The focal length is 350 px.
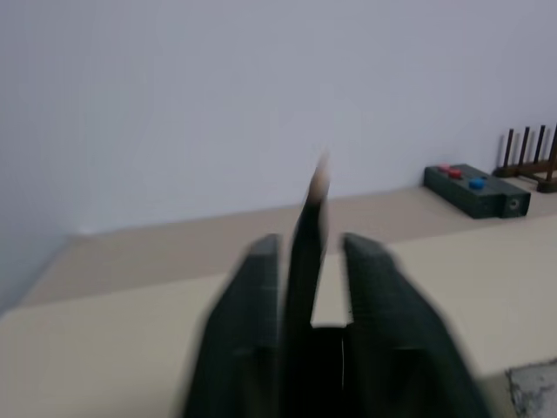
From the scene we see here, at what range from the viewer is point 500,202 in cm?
52.4

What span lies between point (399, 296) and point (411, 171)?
641mm

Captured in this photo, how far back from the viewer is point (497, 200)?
1.718ft

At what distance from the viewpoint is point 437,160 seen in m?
0.665

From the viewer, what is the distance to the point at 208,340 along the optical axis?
6.4cm

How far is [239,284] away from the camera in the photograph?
74 mm

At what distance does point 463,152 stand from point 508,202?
18.7 cm

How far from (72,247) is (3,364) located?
0.240m

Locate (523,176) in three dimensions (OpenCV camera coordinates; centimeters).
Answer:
(48.7, -7.2, 68.1)

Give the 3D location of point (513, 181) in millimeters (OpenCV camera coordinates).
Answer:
(460, -60, 669)

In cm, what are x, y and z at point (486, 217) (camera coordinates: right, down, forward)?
(32.1, 0.8, 53.1)

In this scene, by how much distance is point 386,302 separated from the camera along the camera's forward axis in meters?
0.067

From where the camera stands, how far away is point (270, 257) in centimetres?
8.2

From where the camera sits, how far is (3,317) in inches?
14.77

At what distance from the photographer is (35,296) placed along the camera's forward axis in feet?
1.349
